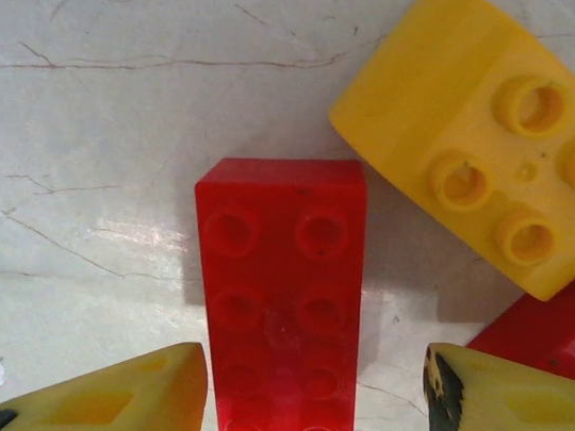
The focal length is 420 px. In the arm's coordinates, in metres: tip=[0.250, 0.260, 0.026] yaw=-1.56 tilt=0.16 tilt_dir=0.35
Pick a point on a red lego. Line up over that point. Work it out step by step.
Red lego: at (282, 291)
Where the gripper would land: (314, 364)
Error right in the picture ≈ -0.006 m
Error up in the picture ≈ 0.021 m
Picture right, in the arm's axes = (cos(yaw), sin(yaw)) = (cos(-1.56), sin(-1.56)) = (0.011, -1.000)
Picture up, in the arm's axes = (-sin(yaw), cos(yaw)) = (1.000, 0.011)
Move = error right × picture right + error up × picture up = -0.006 × (0.011, -1.000) + 0.021 × (1.000, 0.011) = (0.021, 0.006) m
Target = tip + move = (0.250, 0.260) + (0.021, 0.006) = (0.271, 0.266) m
Length of the move = √(0.021² + 0.006²) = 0.022 m
Lined up already (within 0.02 m)? 0.022 ≥ 0.02, so no
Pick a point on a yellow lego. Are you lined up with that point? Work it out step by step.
Yellow lego: at (499, 195)
Where the gripper would land: (314, 364)
Error right in the picture ≈ 0.034 m
Error up in the picture ≈ 0.041 m
Picture right, in the arm's axes = (cos(yaw), sin(yaw)) = (cos(-1.56), sin(-1.56)) = (0.011, -1.000)
Picture up, in the arm's axes = (-sin(yaw), cos(yaw)) = (1.000, 0.011)
Move = error right × picture right + error up × picture up = 0.034 × (0.011, -1.000) + 0.041 × (1.000, 0.011) = (0.041, -0.034) m
Target = tip + move = (0.250, 0.260) + (0.041, -0.034) = (0.291, 0.226) m
Length of the move = √(0.041² + (-0.034)²) = 0.053 m
Lined up (within 0.02 m)? 0.053 ≥ 0.02, so no
